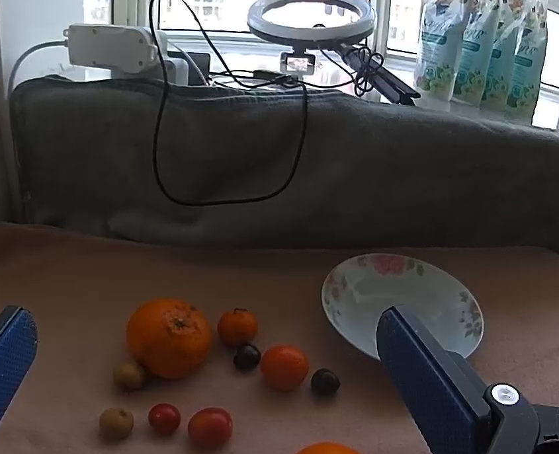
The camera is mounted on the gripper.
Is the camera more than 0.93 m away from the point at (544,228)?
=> Nope.
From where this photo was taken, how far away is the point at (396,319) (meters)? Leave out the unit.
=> 0.106
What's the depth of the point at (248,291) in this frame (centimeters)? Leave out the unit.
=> 44.2
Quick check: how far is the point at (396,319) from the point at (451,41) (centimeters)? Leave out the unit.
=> 60.9
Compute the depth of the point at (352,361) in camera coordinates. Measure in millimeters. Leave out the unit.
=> 369
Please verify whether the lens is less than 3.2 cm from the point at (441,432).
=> Nope.
